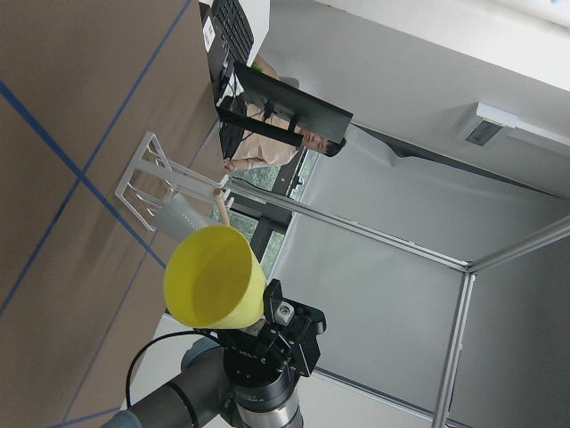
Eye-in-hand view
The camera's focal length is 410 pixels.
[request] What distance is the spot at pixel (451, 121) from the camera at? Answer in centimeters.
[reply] approximately 271.7 cm
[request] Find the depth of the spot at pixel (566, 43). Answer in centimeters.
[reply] approximately 221.5 cm
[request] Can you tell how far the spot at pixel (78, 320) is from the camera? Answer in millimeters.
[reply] approximately 759 mm
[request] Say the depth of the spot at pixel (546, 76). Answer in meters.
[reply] approximately 2.159 m
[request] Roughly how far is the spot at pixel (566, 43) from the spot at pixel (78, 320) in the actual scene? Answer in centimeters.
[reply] approximately 264.1 cm
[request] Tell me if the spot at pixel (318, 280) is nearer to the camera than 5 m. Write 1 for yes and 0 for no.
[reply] 1
